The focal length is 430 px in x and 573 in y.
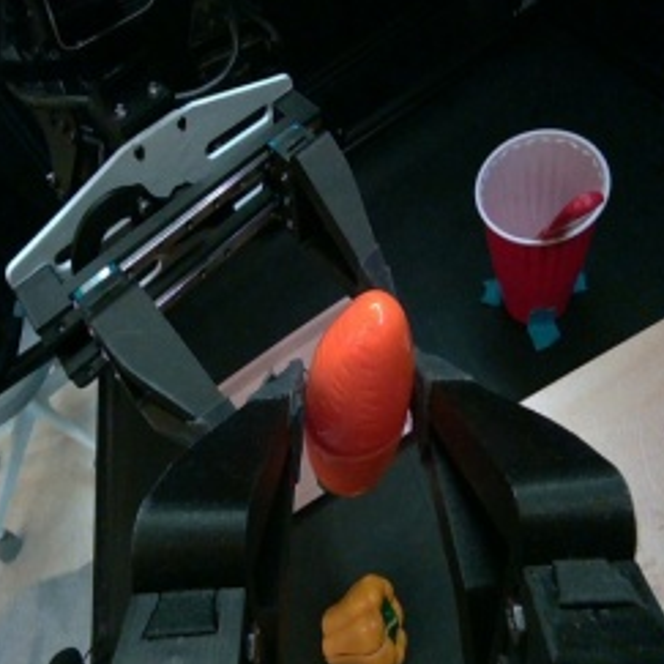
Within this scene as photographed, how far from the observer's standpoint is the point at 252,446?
90 mm

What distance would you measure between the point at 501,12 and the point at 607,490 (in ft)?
2.302

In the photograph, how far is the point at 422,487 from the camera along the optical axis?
0.361m

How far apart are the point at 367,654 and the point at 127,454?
0.332m

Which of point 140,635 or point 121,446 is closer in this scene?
point 140,635

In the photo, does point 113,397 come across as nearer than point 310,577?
No

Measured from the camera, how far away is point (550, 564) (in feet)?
0.232

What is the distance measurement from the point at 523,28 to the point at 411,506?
21.45 inches

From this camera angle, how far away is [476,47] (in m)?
0.603

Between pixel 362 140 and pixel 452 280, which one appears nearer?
pixel 452 280

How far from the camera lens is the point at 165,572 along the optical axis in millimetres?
70

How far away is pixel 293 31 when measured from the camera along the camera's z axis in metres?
0.645

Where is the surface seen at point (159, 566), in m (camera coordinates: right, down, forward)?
(-0.028, 0.029, 0.070)

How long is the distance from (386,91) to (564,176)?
0.349 m

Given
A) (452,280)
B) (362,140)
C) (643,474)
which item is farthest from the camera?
(362,140)

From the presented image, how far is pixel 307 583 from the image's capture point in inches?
14.05

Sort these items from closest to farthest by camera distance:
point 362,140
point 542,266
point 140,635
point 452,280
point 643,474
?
point 140,635
point 643,474
point 542,266
point 452,280
point 362,140

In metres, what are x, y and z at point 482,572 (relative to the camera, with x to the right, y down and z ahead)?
(0.036, 0.043, 0.103)

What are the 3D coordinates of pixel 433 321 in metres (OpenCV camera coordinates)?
(0.103, -0.008, 0.438)

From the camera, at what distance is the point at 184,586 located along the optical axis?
0.231 ft

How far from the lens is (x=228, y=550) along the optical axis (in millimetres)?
70

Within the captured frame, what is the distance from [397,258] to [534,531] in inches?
17.19
